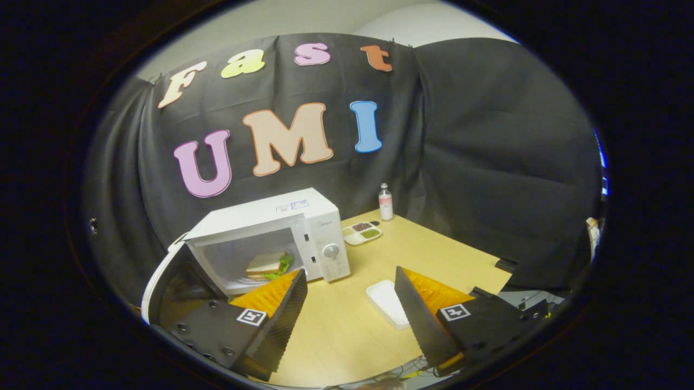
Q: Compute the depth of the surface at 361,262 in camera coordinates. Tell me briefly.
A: 21.6 in.
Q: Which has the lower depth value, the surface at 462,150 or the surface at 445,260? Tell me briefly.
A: That's the surface at 445,260.
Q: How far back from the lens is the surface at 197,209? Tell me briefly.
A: I'd say 23.1 in.
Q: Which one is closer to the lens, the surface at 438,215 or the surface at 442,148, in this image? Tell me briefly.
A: It's the surface at 442,148.
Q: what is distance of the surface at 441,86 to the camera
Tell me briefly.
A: The surface at 441,86 sits about 26.7 in away.
